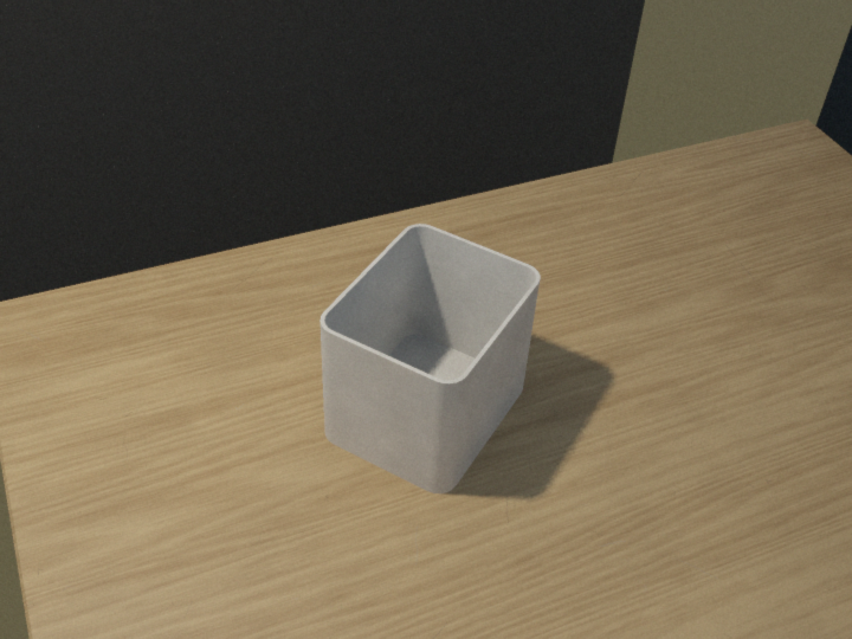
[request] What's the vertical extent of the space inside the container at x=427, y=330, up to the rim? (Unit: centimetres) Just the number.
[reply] 10.0
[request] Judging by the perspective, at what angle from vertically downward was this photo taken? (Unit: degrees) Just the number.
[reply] 46
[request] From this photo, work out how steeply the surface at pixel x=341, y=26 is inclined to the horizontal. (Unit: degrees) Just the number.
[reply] 90
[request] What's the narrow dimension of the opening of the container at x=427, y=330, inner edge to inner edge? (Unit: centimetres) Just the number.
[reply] 9.2
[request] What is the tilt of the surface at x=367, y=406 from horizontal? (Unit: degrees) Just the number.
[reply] 90
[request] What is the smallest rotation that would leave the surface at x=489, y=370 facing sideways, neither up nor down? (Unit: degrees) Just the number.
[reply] 0
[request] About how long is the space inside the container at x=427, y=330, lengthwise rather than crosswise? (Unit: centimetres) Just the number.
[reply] 11.4
